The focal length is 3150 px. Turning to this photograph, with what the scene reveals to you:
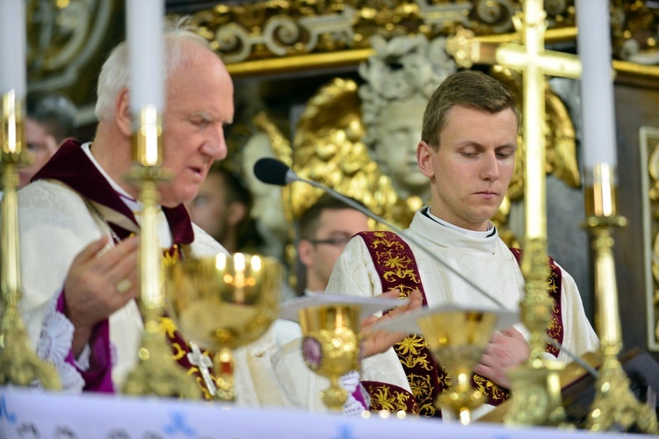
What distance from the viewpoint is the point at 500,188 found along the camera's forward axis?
9.05 meters

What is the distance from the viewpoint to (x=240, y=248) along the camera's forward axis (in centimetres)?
1450

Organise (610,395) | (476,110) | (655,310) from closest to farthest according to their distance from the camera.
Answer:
(610,395)
(476,110)
(655,310)

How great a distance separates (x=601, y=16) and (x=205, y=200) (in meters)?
8.00

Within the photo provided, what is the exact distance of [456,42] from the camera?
855 cm

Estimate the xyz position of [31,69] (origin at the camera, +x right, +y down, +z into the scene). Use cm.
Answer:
(-147, -74, 1553)

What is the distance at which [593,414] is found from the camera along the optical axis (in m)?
6.34

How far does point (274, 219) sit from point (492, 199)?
5.37 meters

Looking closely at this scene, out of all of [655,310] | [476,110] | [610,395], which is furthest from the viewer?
[655,310]

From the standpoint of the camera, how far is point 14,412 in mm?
5809

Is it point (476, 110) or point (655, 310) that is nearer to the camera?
point (476, 110)

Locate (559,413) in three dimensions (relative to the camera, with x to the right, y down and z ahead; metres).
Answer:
(0.45, 0.38, 6.18)

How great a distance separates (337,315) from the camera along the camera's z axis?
21.2 ft

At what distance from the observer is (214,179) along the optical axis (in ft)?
48.0

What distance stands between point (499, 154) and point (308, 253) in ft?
16.6

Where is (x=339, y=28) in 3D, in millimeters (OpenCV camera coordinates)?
(45, -861, 14203)

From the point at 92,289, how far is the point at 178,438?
1204 mm

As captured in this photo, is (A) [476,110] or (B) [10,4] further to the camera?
(A) [476,110]

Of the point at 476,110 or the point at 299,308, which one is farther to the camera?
the point at 476,110

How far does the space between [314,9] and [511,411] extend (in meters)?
8.16

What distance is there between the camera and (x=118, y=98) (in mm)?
8383

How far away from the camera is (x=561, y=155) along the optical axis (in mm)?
13883

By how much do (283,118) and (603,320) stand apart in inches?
324
